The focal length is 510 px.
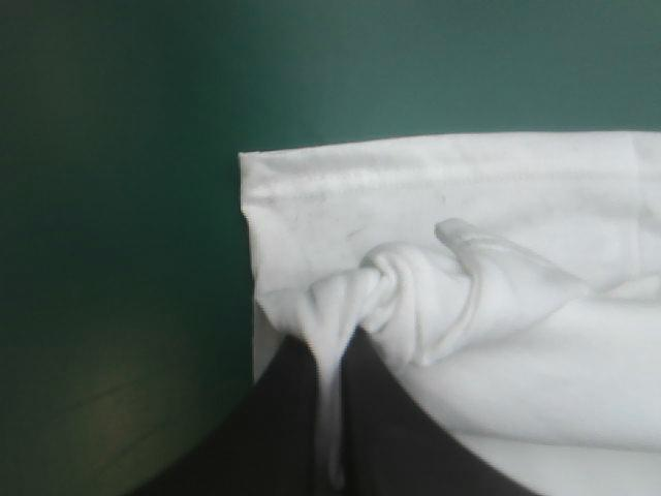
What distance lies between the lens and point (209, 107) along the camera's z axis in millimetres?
215

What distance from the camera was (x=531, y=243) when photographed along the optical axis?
191mm

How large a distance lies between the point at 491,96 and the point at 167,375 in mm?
173

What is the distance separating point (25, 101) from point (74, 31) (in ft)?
0.119

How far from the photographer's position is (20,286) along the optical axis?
20.5 cm

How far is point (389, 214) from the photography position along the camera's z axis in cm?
19.8

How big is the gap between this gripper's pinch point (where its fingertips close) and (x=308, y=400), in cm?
3.7

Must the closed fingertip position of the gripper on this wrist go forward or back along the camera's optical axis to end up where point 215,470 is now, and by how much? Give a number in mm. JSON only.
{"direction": "back", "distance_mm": 57}

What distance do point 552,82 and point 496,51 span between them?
2.6cm

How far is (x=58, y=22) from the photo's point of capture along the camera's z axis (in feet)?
0.723

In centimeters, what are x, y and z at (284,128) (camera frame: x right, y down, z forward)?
(-1.7, -3.9, 21.4)

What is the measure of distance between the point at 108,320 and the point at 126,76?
0.332 ft

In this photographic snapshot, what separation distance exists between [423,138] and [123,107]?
0.125 metres

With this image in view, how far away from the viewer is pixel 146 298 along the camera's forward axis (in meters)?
0.205

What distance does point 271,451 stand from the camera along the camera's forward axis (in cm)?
6.8

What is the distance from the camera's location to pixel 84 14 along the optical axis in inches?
8.69

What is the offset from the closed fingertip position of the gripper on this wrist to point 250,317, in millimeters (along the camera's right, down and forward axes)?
(-32, 6, 83)

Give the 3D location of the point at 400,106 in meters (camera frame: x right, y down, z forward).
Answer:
(0.031, -0.049, 0.214)

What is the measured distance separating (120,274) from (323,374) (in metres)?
0.134

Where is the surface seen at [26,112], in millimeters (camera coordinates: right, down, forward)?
(-125, -46, 215)

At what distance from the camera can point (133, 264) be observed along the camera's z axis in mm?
206

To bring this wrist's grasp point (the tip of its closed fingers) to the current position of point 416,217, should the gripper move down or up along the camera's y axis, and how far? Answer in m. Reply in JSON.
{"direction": "up", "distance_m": 0.034}
